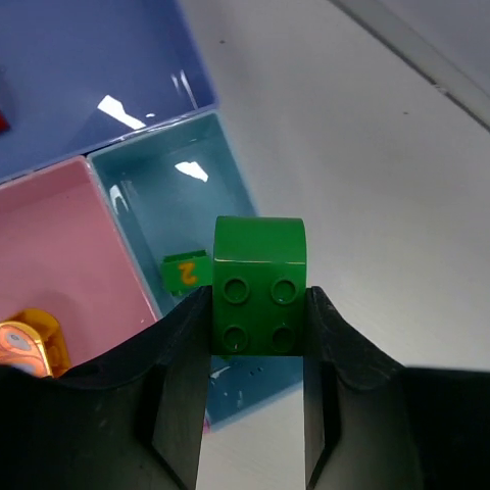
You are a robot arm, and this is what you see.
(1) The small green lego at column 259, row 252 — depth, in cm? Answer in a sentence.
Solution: The small green lego at column 259, row 252 lies at roughly 13 cm from the camera.
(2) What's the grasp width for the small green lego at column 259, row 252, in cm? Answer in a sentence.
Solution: Side to side, the width of the small green lego at column 259, row 252 is about 3 cm.
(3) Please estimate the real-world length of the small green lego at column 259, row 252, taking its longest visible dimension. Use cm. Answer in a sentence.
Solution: At its longest, the small green lego at column 259, row 252 measures roughly 5 cm.
